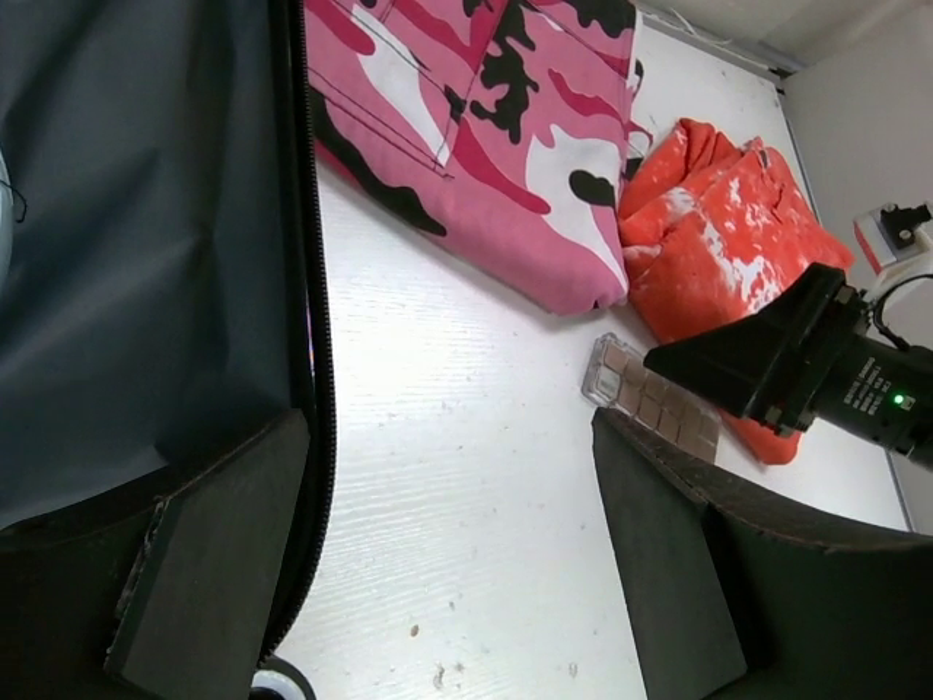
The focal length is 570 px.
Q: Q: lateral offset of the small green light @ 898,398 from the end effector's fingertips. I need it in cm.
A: 24.2 right
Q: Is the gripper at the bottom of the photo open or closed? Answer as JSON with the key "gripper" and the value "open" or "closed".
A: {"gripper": "open"}
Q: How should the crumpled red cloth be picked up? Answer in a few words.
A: Pinch a raised fold and lift
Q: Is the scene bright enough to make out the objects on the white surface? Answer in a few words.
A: Yes, it's well lit
